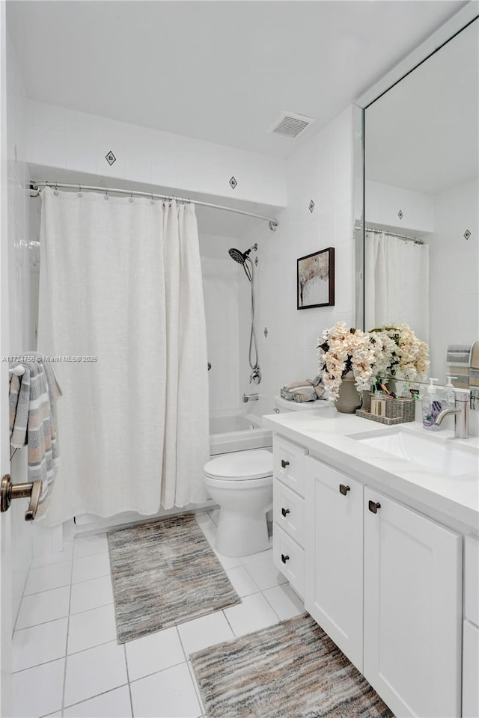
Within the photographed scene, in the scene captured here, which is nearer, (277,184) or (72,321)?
(72,321)

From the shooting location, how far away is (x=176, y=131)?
7.18 ft

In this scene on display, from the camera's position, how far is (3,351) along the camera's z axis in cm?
67

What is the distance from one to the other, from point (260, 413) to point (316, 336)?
42.4 inches

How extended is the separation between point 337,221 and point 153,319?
124cm

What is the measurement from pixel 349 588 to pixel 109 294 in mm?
1861

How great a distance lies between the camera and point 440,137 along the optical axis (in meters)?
1.45

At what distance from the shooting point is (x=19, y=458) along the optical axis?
1.58m

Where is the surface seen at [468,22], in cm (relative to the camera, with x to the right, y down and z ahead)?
(87, -128, 133)

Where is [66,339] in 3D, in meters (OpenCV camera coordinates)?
(-0.99, -0.11, 2.01)

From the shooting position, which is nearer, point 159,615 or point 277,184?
point 159,615

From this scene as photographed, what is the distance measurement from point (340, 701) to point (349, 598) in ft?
1.14

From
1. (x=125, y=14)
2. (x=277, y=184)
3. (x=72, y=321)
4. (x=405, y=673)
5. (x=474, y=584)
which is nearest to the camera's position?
(x=474, y=584)

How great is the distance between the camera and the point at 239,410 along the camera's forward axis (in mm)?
3535

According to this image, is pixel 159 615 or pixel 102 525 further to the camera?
pixel 102 525

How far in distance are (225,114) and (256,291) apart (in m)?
1.37

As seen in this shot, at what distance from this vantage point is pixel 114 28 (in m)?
1.46

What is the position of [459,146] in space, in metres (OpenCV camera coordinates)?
(0.86, -0.83, 1.37)

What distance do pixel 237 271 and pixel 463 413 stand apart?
2645mm

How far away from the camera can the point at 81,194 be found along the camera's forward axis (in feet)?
6.61

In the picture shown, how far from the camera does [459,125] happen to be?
137cm

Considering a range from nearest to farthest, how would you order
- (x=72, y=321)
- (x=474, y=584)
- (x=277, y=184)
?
1. (x=474, y=584)
2. (x=72, y=321)
3. (x=277, y=184)

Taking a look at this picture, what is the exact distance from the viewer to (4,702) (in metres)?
0.61
